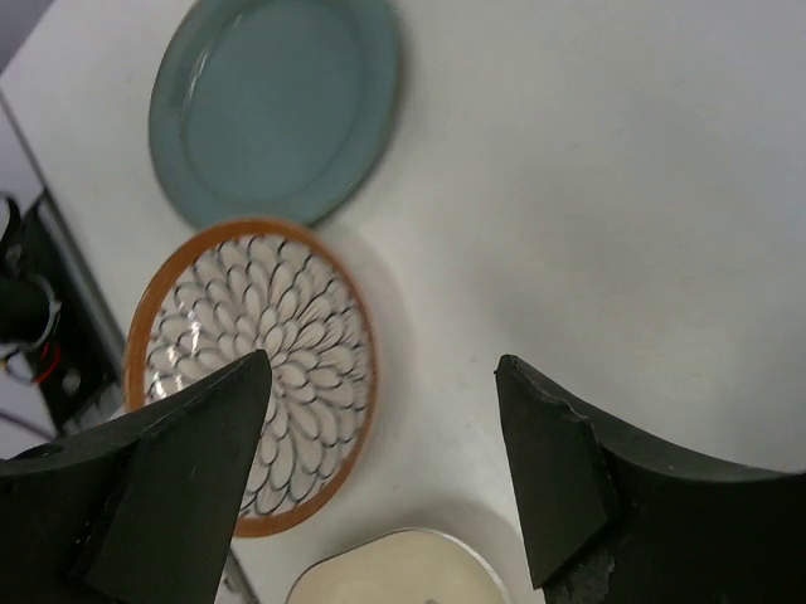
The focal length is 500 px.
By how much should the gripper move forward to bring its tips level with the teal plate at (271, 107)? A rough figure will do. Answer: 0.27 m
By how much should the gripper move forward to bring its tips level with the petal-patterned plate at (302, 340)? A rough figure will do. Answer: 0.11 m
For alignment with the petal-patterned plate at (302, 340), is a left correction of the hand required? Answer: Yep
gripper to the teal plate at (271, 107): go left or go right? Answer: Left
